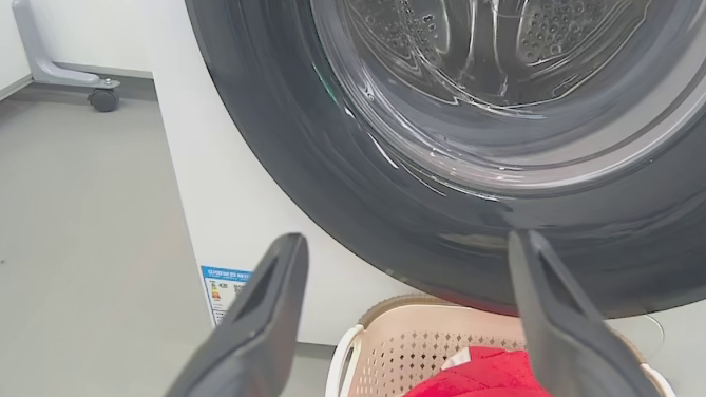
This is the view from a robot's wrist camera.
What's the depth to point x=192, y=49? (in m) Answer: around 0.43 m
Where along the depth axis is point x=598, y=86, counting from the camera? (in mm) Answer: around 407 mm
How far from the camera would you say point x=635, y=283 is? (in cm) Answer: around 37 cm
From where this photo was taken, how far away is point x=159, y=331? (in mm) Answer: around 666 mm
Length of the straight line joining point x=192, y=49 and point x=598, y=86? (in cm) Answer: around 34 cm
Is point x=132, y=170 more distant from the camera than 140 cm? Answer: no
